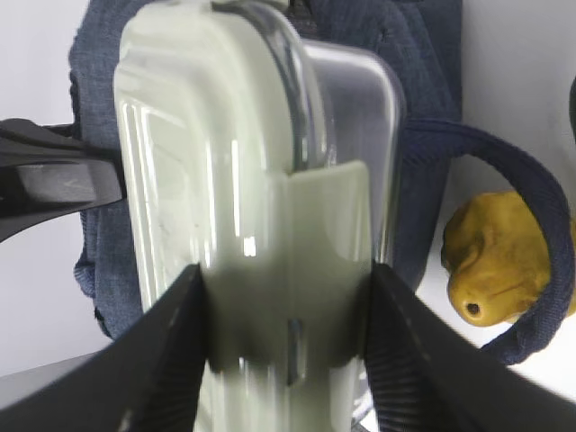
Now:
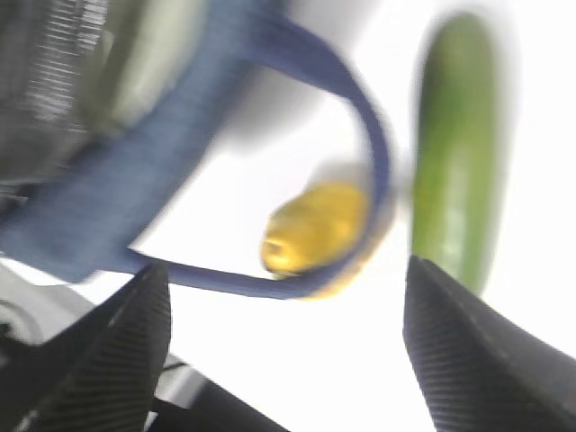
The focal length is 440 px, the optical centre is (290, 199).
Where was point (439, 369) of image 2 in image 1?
on the gripper
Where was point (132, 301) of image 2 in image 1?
on the gripper
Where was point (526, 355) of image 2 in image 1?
on the gripper
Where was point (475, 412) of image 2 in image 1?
on the gripper
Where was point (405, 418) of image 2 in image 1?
out of view
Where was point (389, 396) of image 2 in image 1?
out of view
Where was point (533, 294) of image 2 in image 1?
out of view
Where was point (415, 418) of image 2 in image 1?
out of view
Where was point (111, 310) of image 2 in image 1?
on the gripper
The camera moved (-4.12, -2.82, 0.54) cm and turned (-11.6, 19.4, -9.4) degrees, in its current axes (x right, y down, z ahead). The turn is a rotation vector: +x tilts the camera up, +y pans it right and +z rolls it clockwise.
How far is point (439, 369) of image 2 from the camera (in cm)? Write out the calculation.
Same point in image 1: it moves with the camera, so can't triangulate
Depth ≈ 9.8 cm
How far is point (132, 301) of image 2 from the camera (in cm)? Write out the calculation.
Same point in image 1: it moves with the camera, so can't triangulate
Depth ≈ 9.5 cm
